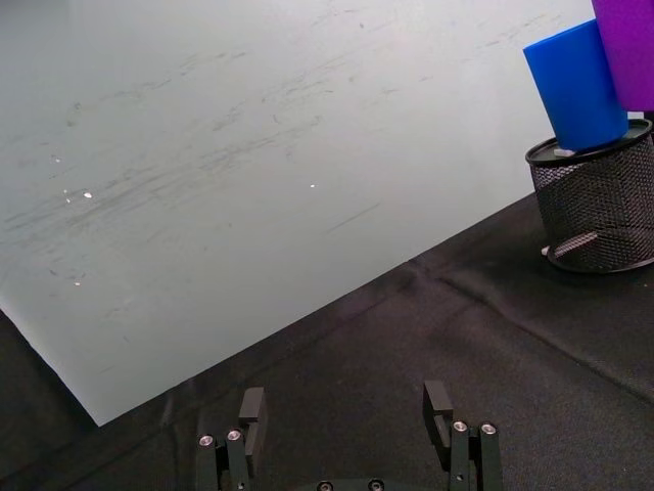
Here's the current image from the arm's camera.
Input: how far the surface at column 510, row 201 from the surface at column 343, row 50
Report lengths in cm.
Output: Around 48.5 centimeters.
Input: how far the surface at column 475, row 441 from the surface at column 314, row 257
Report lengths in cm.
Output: Around 61.4 centimeters.
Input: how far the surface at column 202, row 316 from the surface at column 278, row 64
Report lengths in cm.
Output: Around 44.3 centimeters.
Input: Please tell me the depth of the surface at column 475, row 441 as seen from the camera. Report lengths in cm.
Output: Around 14.4 centimeters.
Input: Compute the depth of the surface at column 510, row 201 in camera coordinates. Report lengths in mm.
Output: Around 875 millimeters.
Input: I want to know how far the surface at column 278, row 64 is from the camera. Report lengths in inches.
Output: Around 24.9 inches.
